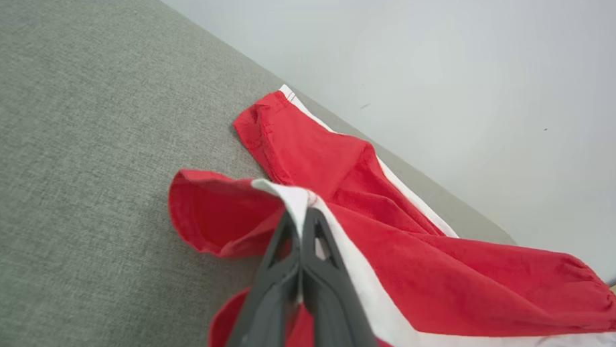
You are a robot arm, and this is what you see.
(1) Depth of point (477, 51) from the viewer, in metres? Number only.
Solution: 0.609
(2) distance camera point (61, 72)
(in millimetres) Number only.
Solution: 172
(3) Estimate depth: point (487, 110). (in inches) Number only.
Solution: 26.5
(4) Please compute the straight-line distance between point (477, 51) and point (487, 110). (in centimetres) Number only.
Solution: 12.3
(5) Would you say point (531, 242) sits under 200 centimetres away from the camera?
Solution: yes
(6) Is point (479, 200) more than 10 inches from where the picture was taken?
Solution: yes
